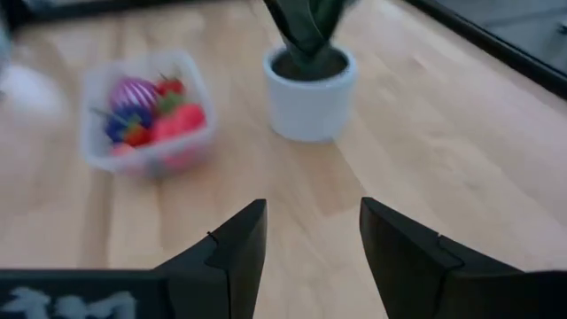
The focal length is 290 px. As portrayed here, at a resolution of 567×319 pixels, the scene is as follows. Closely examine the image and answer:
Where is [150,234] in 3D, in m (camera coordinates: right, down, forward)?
(-0.116, 0.063, 0.246)

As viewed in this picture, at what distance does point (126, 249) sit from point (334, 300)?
0.566ft

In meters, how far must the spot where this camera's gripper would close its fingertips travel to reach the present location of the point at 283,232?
0.143

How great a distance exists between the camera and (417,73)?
398mm

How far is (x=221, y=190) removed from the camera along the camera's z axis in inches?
10.84

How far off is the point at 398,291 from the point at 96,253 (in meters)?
0.248

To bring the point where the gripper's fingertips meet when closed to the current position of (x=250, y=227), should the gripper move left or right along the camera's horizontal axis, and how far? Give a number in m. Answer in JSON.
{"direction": "left", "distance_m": 0.020}

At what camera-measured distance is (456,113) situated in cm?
34.0

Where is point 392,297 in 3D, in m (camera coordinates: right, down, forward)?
(0.030, 0.038, 0.080)

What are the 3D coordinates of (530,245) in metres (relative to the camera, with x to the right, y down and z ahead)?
(0.199, 0.069, 0.231)

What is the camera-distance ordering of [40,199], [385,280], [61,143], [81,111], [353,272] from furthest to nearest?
[81,111] → [61,143] → [40,199] → [353,272] → [385,280]

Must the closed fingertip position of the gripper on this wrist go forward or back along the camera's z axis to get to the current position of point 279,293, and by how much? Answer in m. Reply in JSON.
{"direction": "forward", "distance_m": 0.103}

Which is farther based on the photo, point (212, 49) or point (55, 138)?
point (212, 49)

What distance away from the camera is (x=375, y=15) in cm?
52.4

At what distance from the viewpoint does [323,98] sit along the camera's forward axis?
27.8 centimetres

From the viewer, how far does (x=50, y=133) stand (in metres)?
0.333

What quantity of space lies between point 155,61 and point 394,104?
0.301 meters

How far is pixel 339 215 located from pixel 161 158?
0.555 feet

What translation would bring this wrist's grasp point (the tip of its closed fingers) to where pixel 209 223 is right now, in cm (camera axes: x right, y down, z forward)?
(-7.6, 3.7, 14.3)

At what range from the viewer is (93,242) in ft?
0.793

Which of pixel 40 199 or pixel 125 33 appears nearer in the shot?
pixel 40 199

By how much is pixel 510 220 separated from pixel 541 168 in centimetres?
8.2

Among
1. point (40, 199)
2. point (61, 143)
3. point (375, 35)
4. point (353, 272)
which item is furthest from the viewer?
point (375, 35)

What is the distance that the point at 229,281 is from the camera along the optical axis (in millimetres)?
61

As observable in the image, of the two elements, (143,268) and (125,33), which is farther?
(125,33)

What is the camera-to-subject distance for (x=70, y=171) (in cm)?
29.4
